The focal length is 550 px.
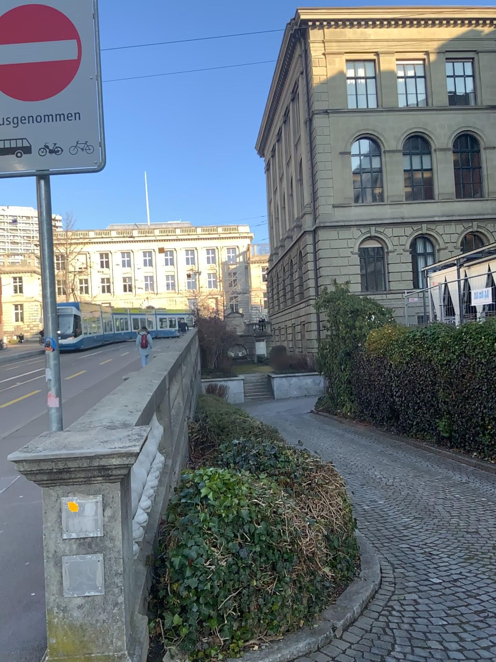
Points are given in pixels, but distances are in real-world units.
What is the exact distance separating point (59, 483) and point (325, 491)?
2.54 m

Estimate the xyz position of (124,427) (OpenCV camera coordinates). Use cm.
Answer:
(-59, 50, 266)

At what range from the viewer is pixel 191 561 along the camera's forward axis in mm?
2811

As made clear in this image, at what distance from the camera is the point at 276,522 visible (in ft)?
10.3

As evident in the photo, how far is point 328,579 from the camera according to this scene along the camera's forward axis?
11.8ft

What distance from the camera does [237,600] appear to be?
2875 mm

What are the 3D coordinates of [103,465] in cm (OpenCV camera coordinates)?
(-60, 59, 230)

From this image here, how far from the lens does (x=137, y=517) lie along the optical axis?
2.56m

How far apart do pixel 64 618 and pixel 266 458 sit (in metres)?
2.48

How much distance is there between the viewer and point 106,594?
2318 mm

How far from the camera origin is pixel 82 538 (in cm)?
232

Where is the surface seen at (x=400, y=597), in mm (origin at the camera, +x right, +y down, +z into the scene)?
(1076, 1916, 3863)

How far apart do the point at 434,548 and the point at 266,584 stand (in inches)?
97.5

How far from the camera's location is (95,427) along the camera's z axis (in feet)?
8.78

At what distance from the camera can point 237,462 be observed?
463 cm
